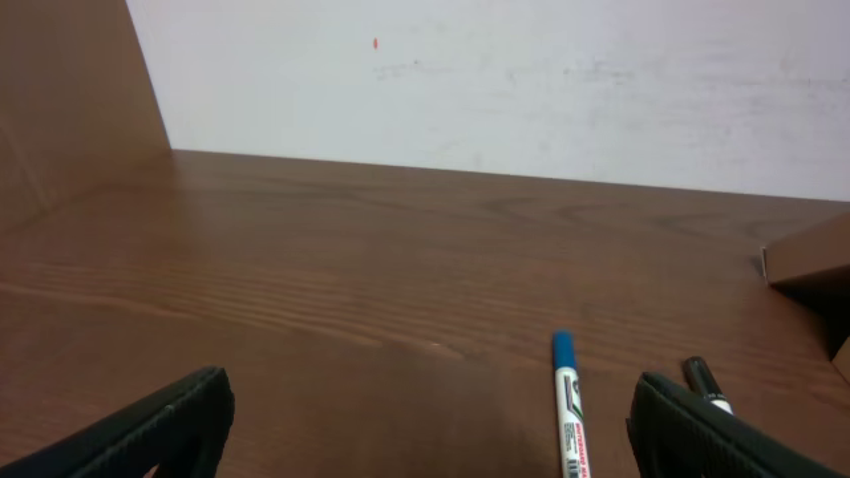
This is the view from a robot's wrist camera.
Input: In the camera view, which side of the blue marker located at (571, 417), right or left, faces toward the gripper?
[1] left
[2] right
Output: [1]
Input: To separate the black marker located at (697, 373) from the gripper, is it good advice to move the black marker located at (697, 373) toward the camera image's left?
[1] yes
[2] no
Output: [2]
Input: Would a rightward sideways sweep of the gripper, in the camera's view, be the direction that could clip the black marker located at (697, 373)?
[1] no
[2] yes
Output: [2]
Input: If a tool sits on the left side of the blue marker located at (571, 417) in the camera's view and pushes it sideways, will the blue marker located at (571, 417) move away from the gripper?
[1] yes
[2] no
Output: [1]
